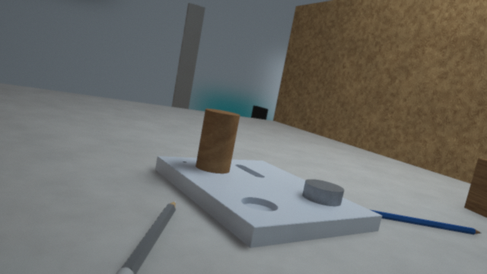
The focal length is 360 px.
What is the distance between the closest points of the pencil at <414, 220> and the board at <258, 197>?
1.1 cm
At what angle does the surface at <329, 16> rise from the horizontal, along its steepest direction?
90°
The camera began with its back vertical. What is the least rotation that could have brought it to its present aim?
8°
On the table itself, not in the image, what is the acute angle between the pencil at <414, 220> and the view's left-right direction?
1°
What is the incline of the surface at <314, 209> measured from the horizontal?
0°
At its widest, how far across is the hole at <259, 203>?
3.3 cm
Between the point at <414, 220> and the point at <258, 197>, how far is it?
18.7 cm
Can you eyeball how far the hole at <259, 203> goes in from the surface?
0.6 cm
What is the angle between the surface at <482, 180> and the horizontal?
90°
